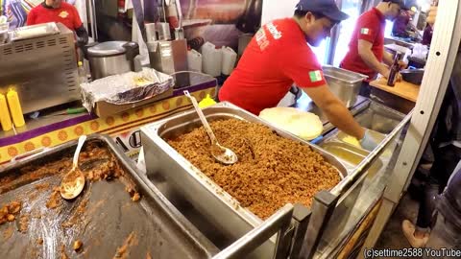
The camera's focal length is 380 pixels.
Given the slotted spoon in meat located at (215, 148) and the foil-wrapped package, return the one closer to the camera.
The slotted spoon in meat.
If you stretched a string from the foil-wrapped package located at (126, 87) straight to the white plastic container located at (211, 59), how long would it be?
1.29 metres.
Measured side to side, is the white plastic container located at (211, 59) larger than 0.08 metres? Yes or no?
Yes.
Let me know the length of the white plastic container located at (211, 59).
0.29 metres.
